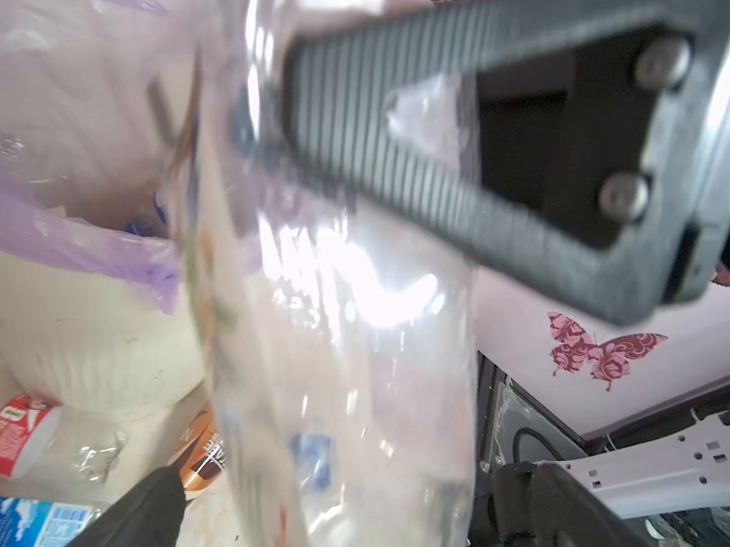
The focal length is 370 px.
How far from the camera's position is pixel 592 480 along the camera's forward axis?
15.24 inches

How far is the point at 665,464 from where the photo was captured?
346 millimetres

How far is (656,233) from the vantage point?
0.230ft

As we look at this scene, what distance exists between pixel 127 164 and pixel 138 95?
0.08m

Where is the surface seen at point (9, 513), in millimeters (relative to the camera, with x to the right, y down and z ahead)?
(-270, 171, 269)

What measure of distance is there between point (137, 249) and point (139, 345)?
11.1 cm

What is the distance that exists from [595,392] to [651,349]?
0.13 metres

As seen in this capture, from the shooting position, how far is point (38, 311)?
0.745 ft

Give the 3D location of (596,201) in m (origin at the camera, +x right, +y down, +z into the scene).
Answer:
(0.045, -0.013, 0.074)

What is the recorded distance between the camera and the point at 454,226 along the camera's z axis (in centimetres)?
6.2

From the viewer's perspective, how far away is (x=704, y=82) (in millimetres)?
64

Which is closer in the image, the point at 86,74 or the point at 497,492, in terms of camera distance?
the point at 86,74

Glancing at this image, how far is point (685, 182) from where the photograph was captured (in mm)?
68

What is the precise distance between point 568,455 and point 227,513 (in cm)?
64.1

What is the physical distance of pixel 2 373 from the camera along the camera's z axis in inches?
14.01

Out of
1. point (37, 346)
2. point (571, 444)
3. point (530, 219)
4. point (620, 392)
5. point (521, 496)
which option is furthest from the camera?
point (571, 444)

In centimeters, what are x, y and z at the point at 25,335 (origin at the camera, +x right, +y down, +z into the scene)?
(-24.5, 4.2, 25.8)

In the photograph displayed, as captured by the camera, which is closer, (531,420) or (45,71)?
(45,71)

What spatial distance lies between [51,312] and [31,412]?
147 millimetres

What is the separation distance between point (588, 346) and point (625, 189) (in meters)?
0.71

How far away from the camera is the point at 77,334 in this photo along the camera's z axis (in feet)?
0.80

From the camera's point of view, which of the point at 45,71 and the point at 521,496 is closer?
the point at 45,71

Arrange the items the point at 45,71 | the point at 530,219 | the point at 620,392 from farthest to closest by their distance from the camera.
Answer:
the point at 620,392 > the point at 45,71 > the point at 530,219
